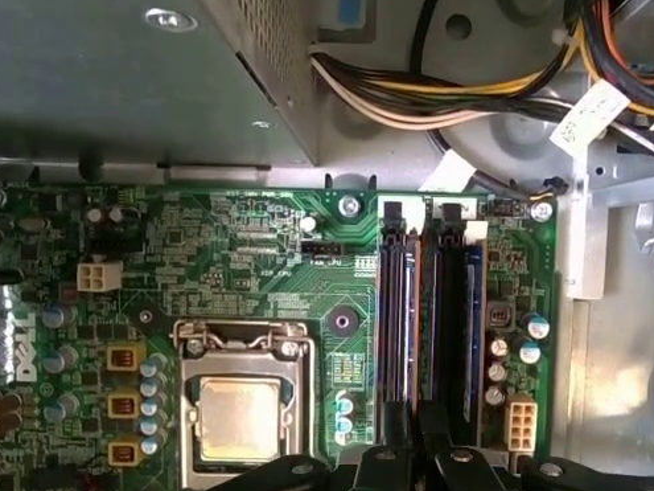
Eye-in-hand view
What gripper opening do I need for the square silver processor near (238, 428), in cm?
3.0
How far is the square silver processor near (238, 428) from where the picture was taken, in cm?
19.7
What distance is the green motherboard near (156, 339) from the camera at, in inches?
7.8
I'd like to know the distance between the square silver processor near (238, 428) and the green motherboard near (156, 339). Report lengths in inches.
1.8
